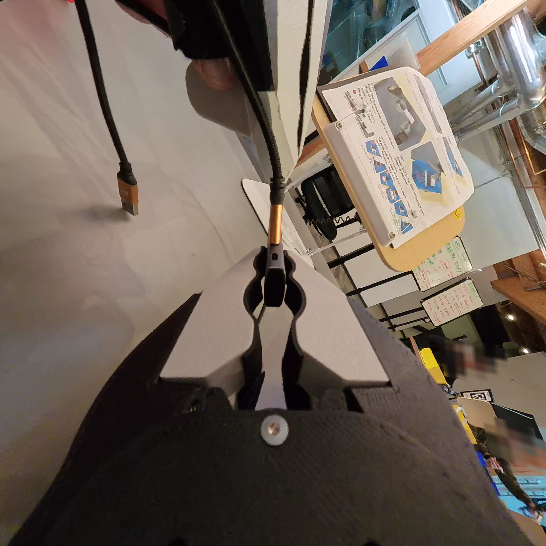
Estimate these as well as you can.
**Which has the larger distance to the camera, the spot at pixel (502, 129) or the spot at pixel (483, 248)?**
spot at pixel (483, 248)

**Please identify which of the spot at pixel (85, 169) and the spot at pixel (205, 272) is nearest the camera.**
spot at pixel (85, 169)

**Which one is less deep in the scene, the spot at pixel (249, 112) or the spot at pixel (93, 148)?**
spot at pixel (249, 112)

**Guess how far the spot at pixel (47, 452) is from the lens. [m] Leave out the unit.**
0.101

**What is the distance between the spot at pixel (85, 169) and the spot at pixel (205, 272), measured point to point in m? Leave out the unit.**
0.122

